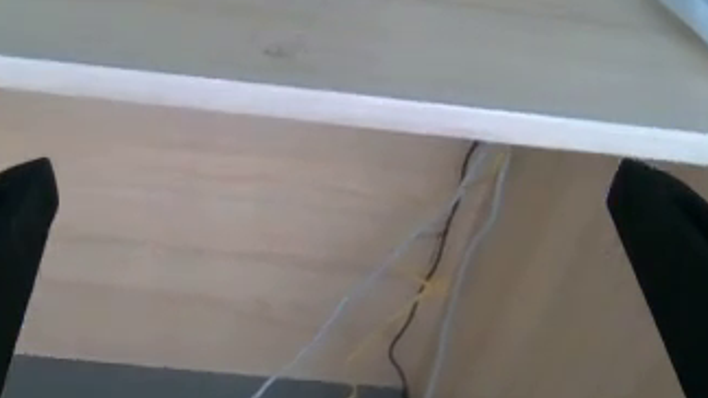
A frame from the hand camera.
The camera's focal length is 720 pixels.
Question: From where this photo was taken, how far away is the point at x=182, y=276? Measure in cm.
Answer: Roughly 112.0 centimetres.

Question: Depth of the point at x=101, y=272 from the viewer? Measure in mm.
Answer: Roughly 1107 millimetres.

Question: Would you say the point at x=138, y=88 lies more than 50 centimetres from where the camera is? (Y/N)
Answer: N.

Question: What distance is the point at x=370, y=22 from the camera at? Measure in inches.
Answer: Roughly 15.1 inches.

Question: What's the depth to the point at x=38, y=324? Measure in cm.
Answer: Roughly 119.7 centimetres.

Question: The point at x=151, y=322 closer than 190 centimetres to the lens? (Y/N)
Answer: Y.

